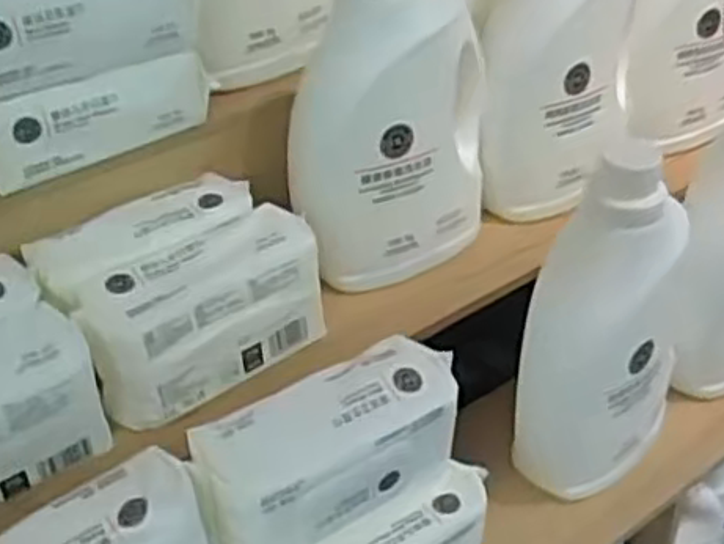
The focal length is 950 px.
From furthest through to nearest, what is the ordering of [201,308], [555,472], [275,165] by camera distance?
[275,165] > [555,472] > [201,308]

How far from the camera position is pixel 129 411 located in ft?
2.419

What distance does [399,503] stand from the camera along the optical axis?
0.696 metres

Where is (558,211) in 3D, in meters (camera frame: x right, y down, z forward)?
(0.199, -0.061, 0.955)

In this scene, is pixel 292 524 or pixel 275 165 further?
pixel 275 165

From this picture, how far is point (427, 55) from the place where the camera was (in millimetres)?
769

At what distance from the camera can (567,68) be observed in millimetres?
872

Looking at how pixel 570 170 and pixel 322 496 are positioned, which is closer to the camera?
pixel 322 496

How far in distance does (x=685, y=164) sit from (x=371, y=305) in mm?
445

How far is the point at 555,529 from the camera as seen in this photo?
2.663 feet

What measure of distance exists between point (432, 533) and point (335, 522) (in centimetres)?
8.1

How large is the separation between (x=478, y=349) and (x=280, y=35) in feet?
1.887

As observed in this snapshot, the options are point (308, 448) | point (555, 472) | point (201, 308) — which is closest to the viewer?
point (308, 448)

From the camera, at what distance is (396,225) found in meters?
0.845

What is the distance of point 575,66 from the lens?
876 millimetres

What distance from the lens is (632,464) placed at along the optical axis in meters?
0.837

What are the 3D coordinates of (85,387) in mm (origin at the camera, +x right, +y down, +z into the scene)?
(-194, 81, 674)

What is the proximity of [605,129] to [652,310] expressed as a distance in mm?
263

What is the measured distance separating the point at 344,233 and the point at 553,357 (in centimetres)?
21.1

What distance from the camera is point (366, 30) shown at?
0.745 m

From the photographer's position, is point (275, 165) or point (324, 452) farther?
point (275, 165)

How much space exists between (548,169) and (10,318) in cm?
51.4

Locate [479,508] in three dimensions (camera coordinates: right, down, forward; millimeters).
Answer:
(90, 180, 719)
